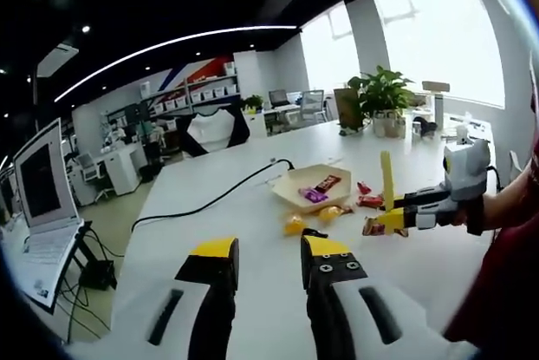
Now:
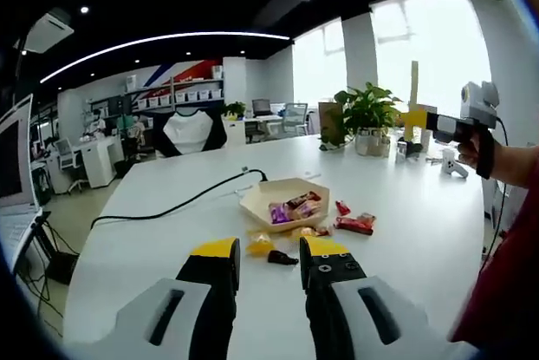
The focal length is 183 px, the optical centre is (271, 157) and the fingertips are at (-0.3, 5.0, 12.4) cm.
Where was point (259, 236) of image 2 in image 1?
[292, 217]
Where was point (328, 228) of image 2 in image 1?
[352, 206]
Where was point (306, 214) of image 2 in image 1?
[331, 196]
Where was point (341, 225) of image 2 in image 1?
[364, 202]
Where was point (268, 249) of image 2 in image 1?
[301, 227]
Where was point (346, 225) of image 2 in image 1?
[367, 203]
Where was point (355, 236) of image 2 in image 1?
[376, 212]
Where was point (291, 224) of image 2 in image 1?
[318, 205]
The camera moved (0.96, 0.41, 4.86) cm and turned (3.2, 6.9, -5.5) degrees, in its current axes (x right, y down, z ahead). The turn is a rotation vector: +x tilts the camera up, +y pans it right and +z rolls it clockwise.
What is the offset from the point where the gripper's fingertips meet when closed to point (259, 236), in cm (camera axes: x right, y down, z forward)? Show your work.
In image 1: (292, 217)
Lens distortion: small
Without the rotation = (292, 217) rotated by (-3.2, -6.9, 5.5) degrees = (264, 229)
Shift in y = 229 - 236 = -7 px, too small to triangulate
Depth ~ 29.9 cm
Right of the camera ~ -2.1 cm
Down from the camera ~ 13.9 cm
Offset = (right, down, depth) - fingertips = (-2.1, 13.9, 29.9) - (-0.3, 5.0, 12.4) = (-1.8, 8.9, 17.5) cm
Between the fingers? no
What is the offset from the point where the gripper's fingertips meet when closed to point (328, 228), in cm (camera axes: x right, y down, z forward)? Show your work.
In image 1: (352, 206)
Lens distortion: small
Without the rotation = (352, 206) rotated by (-3.2, -6.9, 5.5) degrees = (323, 221)
Shift in y = 221 - 228 = -7 px, too small to triangulate
Depth ~ 33.0 cm
Right of the camera ~ 11.4 cm
Down from the camera ~ 14.1 cm
Offset = (right, down, depth) - fingertips = (11.4, 14.1, 33.0) - (-0.3, 5.0, 12.4) = (11.7, 9.1, 20.6) cm
Between the fingers? no
